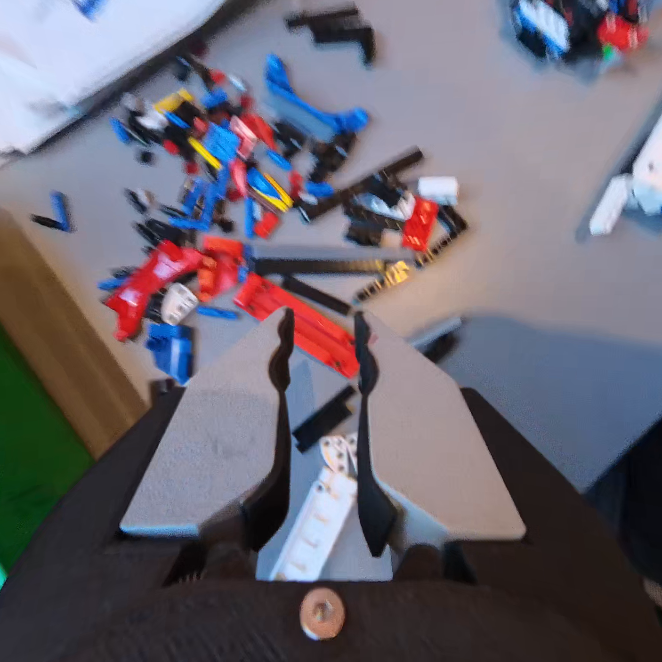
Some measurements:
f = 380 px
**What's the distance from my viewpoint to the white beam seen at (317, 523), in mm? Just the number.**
225

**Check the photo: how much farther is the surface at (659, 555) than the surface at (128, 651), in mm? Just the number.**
260

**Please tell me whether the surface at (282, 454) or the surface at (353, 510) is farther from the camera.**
surface at (353, 510)

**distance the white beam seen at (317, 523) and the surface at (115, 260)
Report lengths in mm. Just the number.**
206

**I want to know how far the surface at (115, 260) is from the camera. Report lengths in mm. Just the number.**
240

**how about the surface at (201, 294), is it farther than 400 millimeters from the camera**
no

